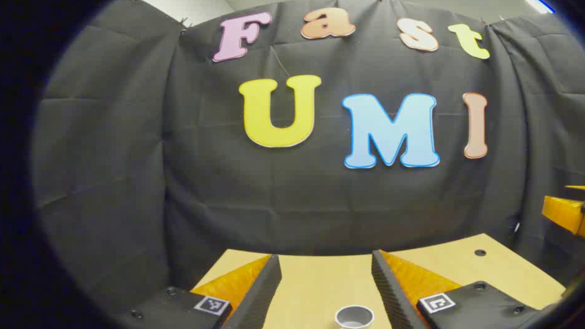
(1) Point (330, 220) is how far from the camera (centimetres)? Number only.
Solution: 82.6
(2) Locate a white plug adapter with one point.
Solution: not in view
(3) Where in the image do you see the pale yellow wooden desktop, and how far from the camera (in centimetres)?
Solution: (320, 283), 57.1 cm
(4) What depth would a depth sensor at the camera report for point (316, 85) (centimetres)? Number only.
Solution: 83.2
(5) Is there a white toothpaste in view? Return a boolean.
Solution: false
